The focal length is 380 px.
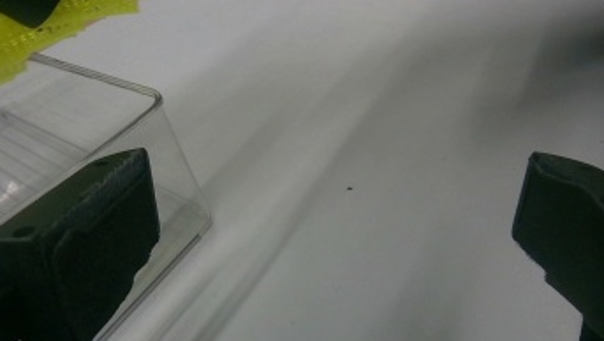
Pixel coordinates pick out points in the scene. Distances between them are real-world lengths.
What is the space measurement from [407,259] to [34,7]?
0.574 ft

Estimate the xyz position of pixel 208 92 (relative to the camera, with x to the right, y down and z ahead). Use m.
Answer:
(-0.073, -0.061, 0.302)

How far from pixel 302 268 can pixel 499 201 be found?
0.340 feet

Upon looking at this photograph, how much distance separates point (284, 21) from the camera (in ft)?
1.242

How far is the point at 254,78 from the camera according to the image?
1.013 ft

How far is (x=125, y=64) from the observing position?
361mm

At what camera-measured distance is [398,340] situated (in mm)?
147

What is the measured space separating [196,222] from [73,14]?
10.5cm

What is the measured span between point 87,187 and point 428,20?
33.6 cm

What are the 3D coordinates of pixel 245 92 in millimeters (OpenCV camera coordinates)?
(-43, -60, 295)

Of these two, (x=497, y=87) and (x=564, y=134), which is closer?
(x=564, y=134)

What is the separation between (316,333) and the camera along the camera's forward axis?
15.4 cm

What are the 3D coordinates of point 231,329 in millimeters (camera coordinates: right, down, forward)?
(-30, 68, 161)

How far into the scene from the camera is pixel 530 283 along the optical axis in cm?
15.5

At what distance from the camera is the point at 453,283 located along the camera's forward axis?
161 millimetres

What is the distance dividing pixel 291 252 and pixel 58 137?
202 millimetres

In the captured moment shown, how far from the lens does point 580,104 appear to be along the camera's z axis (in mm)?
230

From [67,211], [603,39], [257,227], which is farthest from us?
[603,39]

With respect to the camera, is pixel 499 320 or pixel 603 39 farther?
pixel 603 39

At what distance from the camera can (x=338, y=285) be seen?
0.168 m

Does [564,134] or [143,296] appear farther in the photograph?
[564,134]

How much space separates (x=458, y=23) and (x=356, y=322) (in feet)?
0.909

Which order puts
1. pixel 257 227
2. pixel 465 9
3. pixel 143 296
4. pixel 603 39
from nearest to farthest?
pixel 143 296 → pixel 257 227 → pixel 603 39 → pixel 465 9
